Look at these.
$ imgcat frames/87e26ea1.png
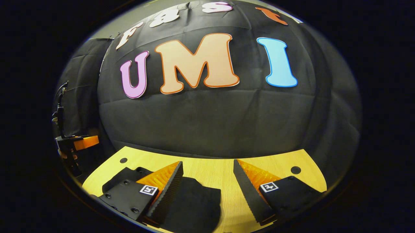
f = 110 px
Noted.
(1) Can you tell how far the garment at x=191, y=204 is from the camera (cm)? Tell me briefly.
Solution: Estimated at 23.9 cm.
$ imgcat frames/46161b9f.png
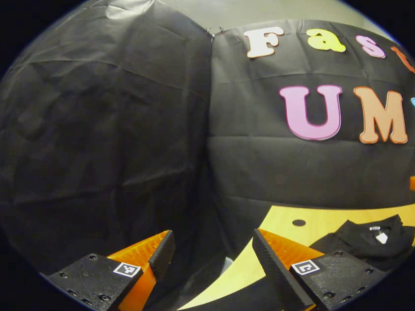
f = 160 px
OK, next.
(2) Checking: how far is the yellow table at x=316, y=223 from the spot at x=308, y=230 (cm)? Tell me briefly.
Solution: I get 6.9 cm.
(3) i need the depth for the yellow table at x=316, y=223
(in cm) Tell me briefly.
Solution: 40.1 cm, roughly.
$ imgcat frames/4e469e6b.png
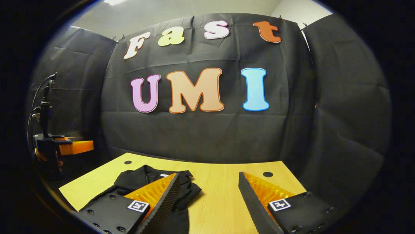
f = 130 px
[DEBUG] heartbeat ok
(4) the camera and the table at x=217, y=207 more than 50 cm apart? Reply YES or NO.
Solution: NO
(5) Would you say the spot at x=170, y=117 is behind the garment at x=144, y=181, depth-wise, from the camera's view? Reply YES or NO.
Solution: YES
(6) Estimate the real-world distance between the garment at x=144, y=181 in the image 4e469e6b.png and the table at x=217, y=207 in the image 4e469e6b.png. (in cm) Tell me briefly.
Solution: They're about 37.2 cm apart.
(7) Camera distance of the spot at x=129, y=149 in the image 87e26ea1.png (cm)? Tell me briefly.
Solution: Approximately 57.6 cm.
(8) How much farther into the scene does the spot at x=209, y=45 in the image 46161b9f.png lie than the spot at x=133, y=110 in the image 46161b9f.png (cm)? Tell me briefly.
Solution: by 44.5 cm
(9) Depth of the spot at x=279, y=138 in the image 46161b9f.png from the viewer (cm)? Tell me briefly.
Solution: Estimated at 66.3 cm.
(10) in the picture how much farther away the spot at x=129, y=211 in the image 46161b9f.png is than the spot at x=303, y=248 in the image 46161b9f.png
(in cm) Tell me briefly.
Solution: That's about 33.1 cm.
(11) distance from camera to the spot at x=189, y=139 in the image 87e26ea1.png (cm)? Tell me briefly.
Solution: 53.6 cm from the camera.
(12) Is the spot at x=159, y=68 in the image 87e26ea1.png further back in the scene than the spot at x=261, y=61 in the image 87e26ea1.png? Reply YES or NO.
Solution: YES
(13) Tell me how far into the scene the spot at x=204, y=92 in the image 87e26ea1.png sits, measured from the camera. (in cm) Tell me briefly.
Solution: It's roughly 42.5 cm from the lens.
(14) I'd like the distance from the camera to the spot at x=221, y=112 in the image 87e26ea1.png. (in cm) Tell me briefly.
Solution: Looks like 44.8 cm.
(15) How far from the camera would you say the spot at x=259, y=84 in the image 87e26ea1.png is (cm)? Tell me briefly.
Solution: 36.3 cm or so.
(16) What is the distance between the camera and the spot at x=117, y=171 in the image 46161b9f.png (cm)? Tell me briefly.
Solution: About 38.8 cm from the camera.
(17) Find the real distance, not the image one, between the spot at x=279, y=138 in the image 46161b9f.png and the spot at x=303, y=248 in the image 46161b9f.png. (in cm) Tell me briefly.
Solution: It's about 66.0 cm.
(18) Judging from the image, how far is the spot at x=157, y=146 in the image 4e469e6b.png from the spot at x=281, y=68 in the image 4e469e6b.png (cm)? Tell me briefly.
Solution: roughly 102.3 cm
